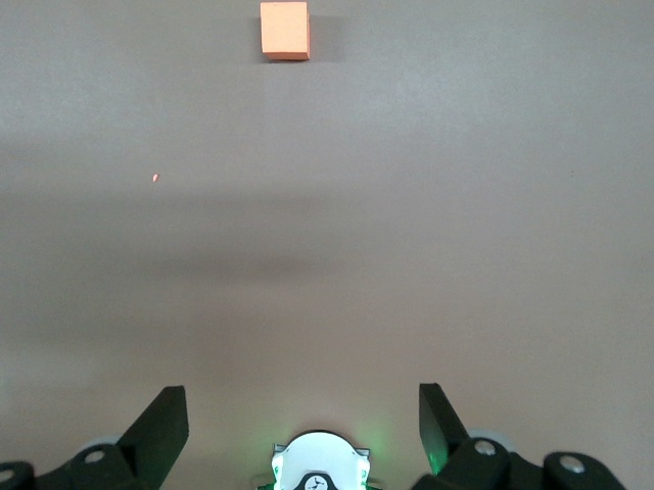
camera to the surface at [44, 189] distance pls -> 0.650 m or so.
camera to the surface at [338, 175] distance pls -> 0.619 m or so.
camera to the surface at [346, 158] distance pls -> 0.611 m or so.
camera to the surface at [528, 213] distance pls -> 0.620 m or so.
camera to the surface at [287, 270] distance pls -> 0.666 m or so.
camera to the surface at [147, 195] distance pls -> 0.644 m or so.
